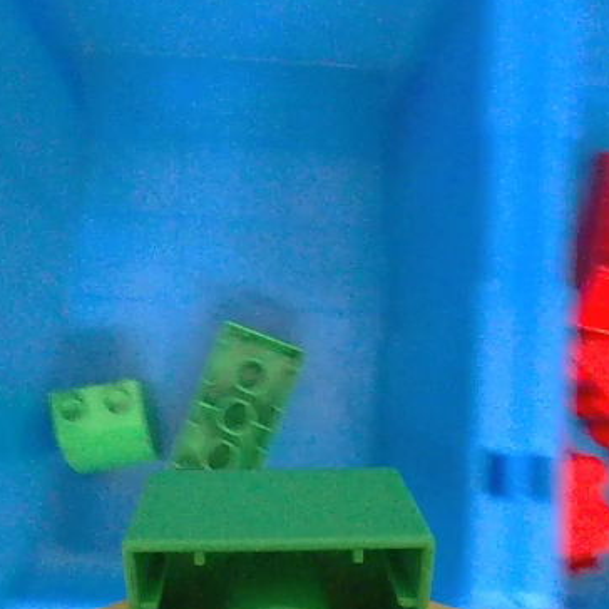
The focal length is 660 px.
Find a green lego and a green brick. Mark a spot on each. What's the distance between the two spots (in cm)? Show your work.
Green lego: at (280, 584), depth ≈ 7.4 cm
Green brick: at (250, 375), depth ≈ 24.5 cm
Offset across the image ≈ 2.9 cm
Depth offset = 24.5 - 7.4 = 17.1 cm
Straight-line distance = √(offset across the image² + depth offset²) = √(2.9² + 17.1²) = 17.3 cm
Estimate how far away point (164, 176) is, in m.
0.265
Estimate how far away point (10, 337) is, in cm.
20.2
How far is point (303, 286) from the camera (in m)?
0.266
